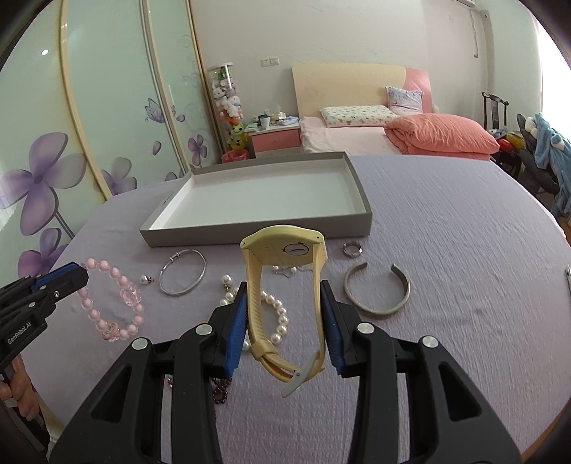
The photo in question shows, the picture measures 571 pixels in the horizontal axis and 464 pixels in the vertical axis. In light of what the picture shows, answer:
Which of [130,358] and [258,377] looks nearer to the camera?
[130,358]

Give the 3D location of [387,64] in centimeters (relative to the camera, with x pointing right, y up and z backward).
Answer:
(105.7, 171.9, -158.4)

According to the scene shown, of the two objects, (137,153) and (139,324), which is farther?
(137,153)

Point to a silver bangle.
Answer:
[183, 273]

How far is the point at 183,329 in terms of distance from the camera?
19.1 cm

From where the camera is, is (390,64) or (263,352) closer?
(263,352)

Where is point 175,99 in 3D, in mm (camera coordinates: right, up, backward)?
(-839, 1013, -1313)

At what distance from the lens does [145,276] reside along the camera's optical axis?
24.3 centimetres

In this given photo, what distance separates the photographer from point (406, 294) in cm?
17.9

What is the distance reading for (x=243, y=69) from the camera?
173.1cm

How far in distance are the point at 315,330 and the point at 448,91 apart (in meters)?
2.934

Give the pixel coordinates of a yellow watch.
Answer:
(286, 271)

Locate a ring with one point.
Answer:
(352, 249)

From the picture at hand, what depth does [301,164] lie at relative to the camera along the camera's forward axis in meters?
0.410

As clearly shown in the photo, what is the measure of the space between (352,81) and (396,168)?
1.941 meters

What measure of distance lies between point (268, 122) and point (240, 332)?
82.28 inches

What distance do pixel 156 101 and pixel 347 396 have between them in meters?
1.690

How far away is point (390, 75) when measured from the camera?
1.619m

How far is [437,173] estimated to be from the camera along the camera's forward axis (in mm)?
359

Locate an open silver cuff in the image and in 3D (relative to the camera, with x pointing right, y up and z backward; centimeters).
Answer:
[378, 291], at (9.2, -5.8, -19.7)

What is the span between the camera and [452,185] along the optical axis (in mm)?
320

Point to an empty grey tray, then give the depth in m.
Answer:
[271,199], 0.349 m
